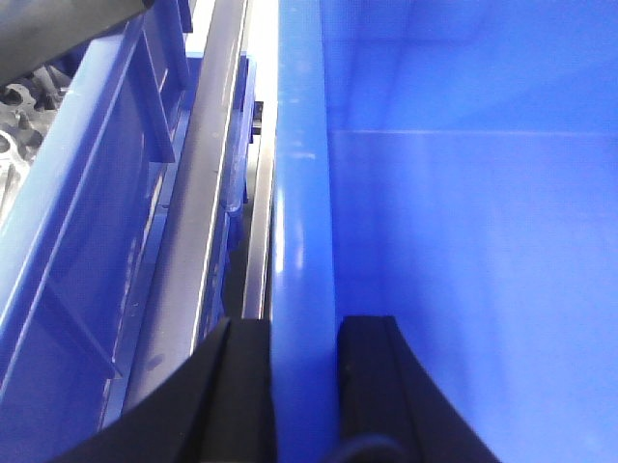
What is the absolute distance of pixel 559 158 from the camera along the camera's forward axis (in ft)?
1.064

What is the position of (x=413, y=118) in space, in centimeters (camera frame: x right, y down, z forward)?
(7.9, -6.4, 32.4)

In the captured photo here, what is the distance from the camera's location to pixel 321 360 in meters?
0.096

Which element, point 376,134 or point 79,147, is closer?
point 79,147

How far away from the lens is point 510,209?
309 mm

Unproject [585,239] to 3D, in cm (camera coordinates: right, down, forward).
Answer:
(18.1, 1.7, 30.2)

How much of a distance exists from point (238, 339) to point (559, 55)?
0.268 metres

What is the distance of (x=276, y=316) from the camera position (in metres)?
0.105

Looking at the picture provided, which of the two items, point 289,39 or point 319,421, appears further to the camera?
point 289,39

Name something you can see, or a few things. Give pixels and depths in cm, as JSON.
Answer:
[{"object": "metal rail", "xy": [198, 193], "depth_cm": 36.8}]

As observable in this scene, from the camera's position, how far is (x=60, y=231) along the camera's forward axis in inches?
7.03

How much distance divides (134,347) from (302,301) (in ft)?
0.742

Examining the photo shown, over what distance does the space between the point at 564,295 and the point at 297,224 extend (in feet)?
0.758

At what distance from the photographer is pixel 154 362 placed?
0.295m

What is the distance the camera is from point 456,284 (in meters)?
0.286

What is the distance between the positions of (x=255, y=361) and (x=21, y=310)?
0.352 ft

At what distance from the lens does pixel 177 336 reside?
0.997 ft

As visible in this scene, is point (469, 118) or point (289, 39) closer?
point (289, 39)
